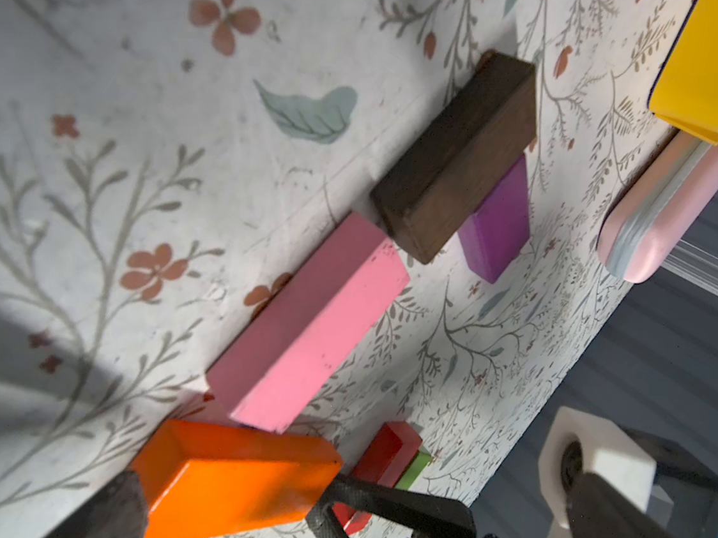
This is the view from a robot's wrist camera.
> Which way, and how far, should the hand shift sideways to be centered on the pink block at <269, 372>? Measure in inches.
The lateral offset of the pink block at <269, 372> from the gripper fingertips is 0.9 inches to the left.
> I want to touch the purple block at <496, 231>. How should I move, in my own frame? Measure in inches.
Seen from the gripper's frame, the fingertips reach the purple block at <496, 231> by moving 2.1 inches to the right, 0.7 inches up and 3.6 inches forward.
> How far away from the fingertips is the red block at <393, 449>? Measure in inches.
Straight-line range from the fingertips to the red block at <393, 449>: 5.5 inches.
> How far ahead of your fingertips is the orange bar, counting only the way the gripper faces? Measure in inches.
To be level with the orange bar, the gripper must still advance 0.8 inches.
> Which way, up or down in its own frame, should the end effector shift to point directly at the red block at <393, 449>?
In the gripper frame, pointing straight at the red block at <393, 449> requires the gripper to move down.
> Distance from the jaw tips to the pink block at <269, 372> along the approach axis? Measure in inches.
Only counting the approach direction, the pink block at <269, 372> is forward of the fingertip plane by 0.9 inches.
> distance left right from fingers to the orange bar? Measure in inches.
Taken left-right from the claw, the orange bar is located 1.5 inches to the left.
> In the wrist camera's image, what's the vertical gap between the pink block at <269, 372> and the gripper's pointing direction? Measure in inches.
The up/down move of the end effector in its own frame that lines it up with the pink block at <269, 372> is 0.5 inches up.
